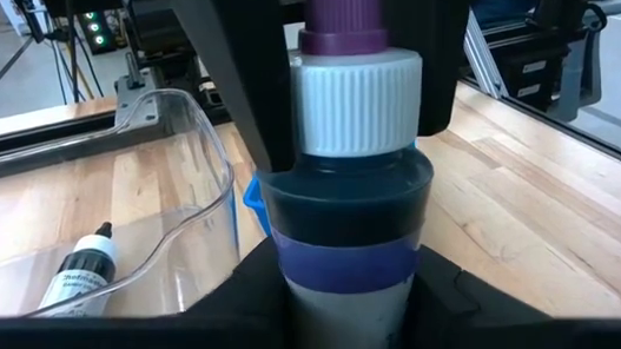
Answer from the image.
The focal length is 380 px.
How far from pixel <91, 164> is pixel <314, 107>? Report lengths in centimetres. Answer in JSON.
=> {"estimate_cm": 42.7}
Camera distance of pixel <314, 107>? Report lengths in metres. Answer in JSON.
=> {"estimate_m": 0.056}
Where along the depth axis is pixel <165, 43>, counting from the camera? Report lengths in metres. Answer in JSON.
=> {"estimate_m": 0.381}
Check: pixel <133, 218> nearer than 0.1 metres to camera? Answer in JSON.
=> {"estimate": false}
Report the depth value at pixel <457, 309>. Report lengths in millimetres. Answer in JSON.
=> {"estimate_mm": 61}
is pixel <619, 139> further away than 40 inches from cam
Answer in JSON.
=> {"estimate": true}
